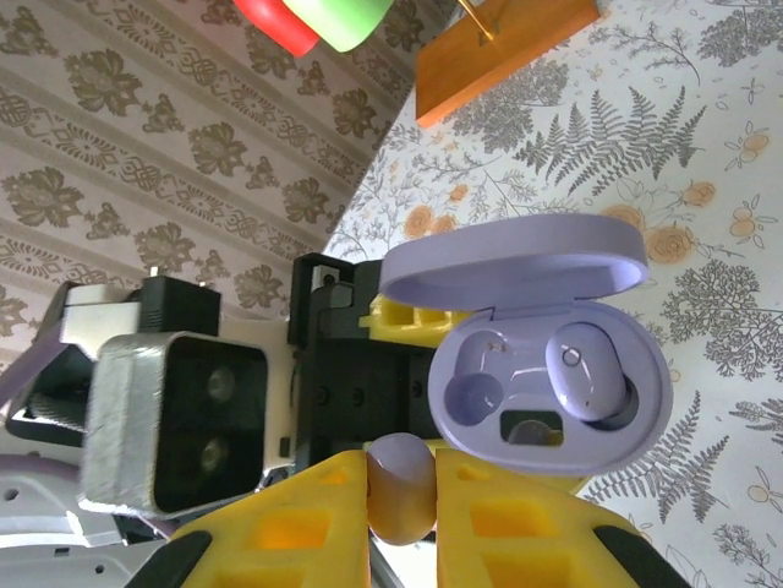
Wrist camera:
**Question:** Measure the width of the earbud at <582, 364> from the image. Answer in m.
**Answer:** 0.015 m

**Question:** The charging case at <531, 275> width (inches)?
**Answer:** 2.1 in

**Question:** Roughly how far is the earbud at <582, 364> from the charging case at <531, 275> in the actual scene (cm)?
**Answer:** 2.3 cm

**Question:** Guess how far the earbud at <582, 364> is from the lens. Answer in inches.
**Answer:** 4.1 in

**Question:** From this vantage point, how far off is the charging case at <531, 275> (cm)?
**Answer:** 10.7 cm

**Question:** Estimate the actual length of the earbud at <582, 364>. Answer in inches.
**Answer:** 0.9 in

